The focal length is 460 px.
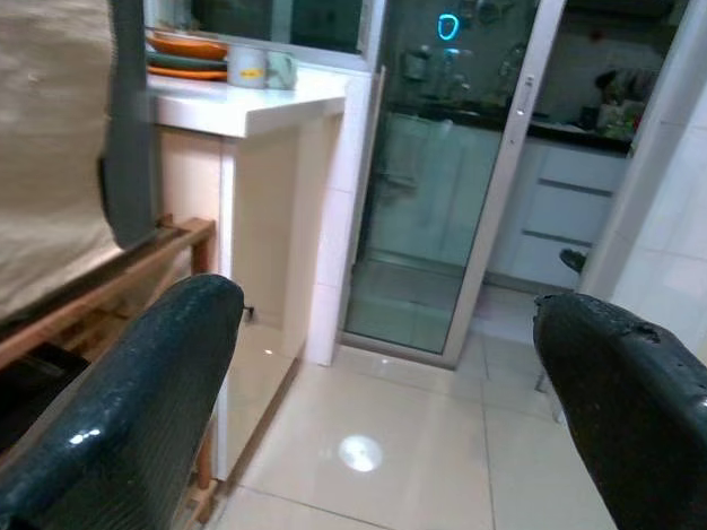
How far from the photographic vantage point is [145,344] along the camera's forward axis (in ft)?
0.22

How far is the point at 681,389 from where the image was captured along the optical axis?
6.3 centimetres

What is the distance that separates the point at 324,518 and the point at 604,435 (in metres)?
0.96

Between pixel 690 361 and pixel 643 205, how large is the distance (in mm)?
1114

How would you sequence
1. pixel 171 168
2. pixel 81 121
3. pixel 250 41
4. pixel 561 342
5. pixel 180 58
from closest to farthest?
pixel 561 342 → pixel 81 121 → pixel 171 168 → pixel 180 58 → pixel 250 41

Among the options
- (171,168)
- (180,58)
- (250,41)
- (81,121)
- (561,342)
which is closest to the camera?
(561,342)

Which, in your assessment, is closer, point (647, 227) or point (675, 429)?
point (675, 429)

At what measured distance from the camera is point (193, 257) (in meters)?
0.65

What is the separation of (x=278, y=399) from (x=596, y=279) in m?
0.86

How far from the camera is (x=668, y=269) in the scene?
99.2cm

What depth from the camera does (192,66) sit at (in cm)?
87.7

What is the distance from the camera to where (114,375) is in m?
0.06

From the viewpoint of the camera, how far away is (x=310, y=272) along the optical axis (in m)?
1.14

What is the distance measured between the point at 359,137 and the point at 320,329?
1.738 ft

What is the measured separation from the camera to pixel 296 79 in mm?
980

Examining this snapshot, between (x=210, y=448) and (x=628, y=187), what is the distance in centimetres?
107.8

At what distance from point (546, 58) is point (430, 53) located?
10.41 inches

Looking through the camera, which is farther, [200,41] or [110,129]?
[200,41]

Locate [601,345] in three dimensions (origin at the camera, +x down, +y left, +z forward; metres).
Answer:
(0.014, -0.043, 0.077)

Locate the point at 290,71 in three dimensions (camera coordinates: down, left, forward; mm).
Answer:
(-411, 132, 959)

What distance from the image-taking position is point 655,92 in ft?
3.33

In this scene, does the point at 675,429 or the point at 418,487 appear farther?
the point at 418,487

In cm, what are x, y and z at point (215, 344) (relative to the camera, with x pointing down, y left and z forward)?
(1.5, 2.6, 8.7)
